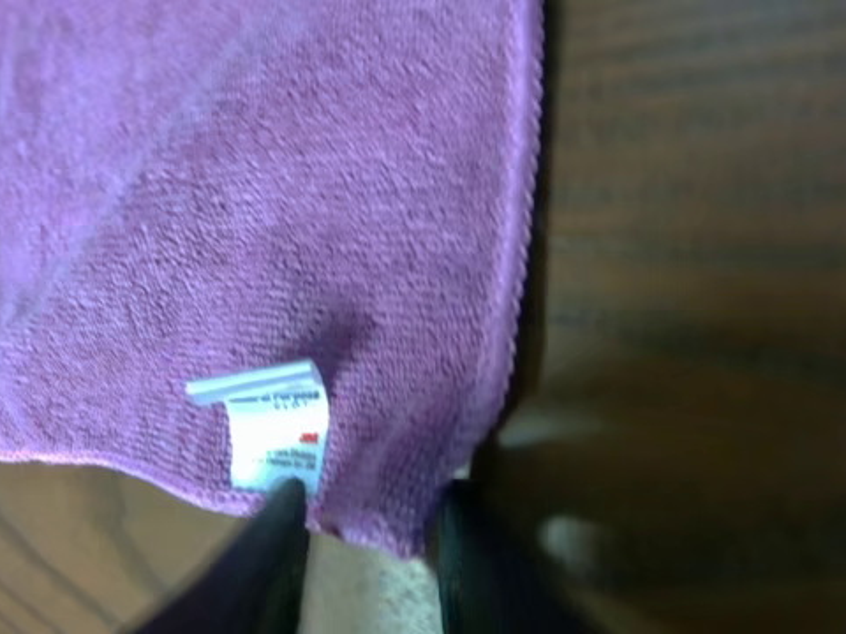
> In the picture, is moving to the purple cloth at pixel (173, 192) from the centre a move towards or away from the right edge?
Away from.
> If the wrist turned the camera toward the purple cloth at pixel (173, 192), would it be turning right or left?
Left.
